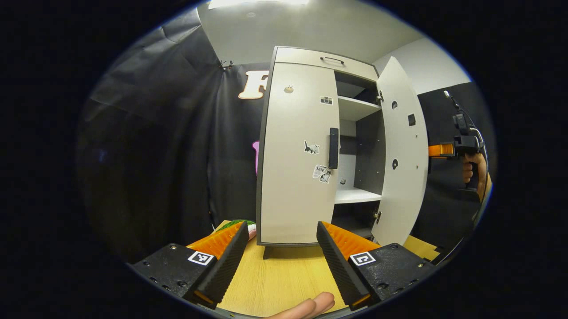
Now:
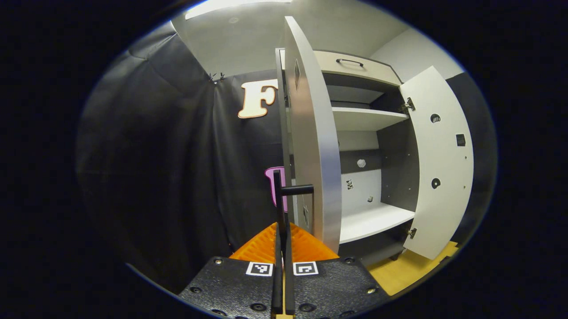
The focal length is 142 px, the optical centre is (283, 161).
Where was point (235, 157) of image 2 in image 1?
[229, 130]
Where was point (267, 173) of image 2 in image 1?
[254, 144]
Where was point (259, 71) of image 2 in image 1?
[263, 62]
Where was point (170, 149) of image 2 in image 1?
[179, 113]
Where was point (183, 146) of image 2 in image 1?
[189, 113]
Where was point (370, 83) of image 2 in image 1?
[350, 78]
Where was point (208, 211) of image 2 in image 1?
[197, 173]
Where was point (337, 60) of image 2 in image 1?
[321, 58]
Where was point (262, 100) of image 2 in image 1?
[261, 86]
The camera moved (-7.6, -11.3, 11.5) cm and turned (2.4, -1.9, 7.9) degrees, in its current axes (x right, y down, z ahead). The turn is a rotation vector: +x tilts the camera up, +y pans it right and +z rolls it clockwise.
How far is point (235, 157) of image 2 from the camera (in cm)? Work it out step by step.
Match in image 1: (229, 130)
Lens distortion: too large to triangulate
Depth by eye ≈ 74.1 cm
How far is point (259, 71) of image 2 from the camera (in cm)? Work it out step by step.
Match in image 1: (263, 62)
Lens distortion: too large to triangulate
Depth by eye ≈ 77.1 cm
